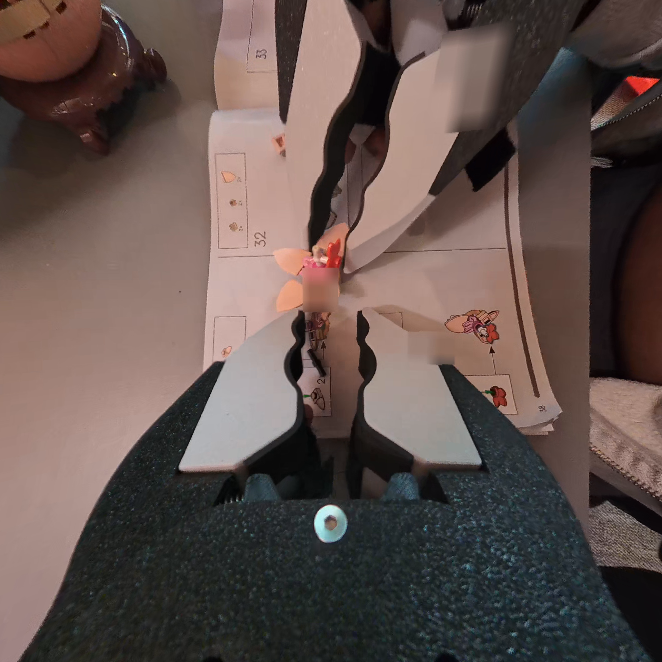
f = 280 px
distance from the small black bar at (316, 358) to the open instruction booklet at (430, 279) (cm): 7.8
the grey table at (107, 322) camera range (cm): 15.7
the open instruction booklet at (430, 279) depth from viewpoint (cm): 15.6
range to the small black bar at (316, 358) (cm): 14.9
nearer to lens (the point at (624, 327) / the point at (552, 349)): point at (552, 349)
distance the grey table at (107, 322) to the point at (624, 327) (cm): 33.5
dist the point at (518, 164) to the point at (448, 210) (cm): 5.3
